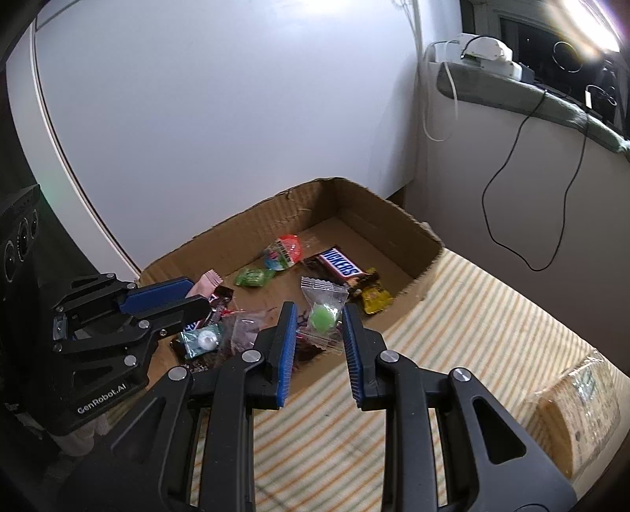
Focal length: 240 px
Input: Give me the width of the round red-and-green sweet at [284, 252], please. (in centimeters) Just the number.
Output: 4.2
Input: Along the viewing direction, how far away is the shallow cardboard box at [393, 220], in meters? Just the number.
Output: 0.223
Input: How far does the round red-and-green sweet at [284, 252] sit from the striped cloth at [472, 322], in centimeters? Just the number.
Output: 20.2
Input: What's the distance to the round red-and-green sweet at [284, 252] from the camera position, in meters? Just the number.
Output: 0.253
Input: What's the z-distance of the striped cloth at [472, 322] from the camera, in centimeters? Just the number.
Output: 18.3
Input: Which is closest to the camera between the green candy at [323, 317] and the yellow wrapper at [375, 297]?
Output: green candy
